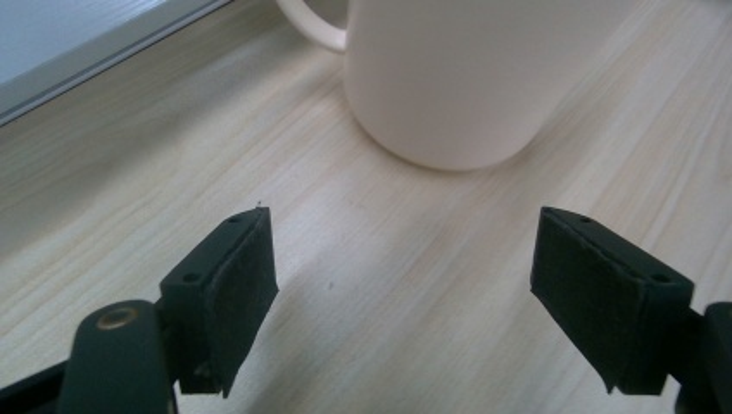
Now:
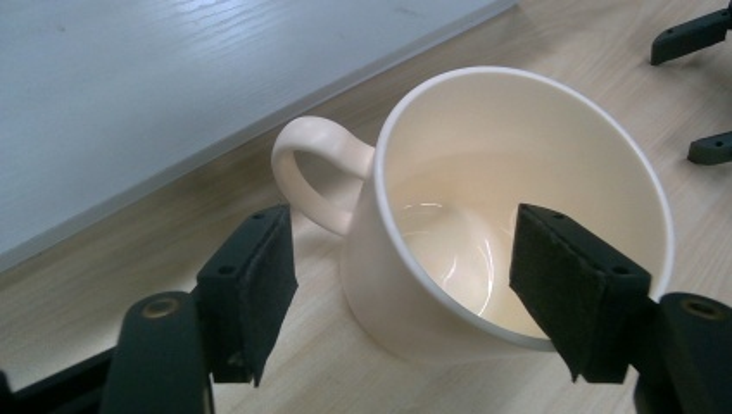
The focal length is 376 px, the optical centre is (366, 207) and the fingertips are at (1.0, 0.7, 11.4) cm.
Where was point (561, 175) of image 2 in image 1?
out of view
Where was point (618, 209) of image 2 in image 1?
out of view
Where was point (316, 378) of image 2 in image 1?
[337, 206]
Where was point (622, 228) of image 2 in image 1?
out of view
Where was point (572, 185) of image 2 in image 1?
out of view
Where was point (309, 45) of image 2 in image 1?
out of view
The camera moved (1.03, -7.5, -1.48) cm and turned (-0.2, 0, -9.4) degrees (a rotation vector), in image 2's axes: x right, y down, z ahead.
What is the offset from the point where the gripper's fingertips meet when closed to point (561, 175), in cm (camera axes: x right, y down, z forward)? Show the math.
Match in image 1: out of view, so can't triangulate
Depth: about 14.3 cm
Right of the camera = (x - centre x) * depth / focal length = (561 - 366) * 14.3 / 376 = 7.4 cm
Down from the camera = (y - centre y) * depth / focal length = (175 - 207) * 14.3 / 376 = -1.2 cm
From the fingertips = (right, down, depth) - fingertips = (7.4, -1.2, 14.3) - (1.0, 0.7, 11.4) = (6.4, -1.9, 2.9) cm
Would the fingertips close on that exact spot? no
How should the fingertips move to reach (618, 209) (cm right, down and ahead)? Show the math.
Match in image 1: out of view, so can't triangulate
Depth: about 12.1 cm
Right of the camera = (x - centre x) * depth / focal length = (618 - 366) * 12.1 / 376 = 8.1 cm
Down from the camera = (y - centre y) * depth / focal length = (209 - 207) * 12.1 / 376 = 0.1 cm
From the fingertips = (right, down, depth) - fingertips = (8.1, 0.1, 12.1) - (1.0, 0.7, 11.4) = (7.1, -0.6, 0.7) cm
Would the fingertips close on that exact spot? no
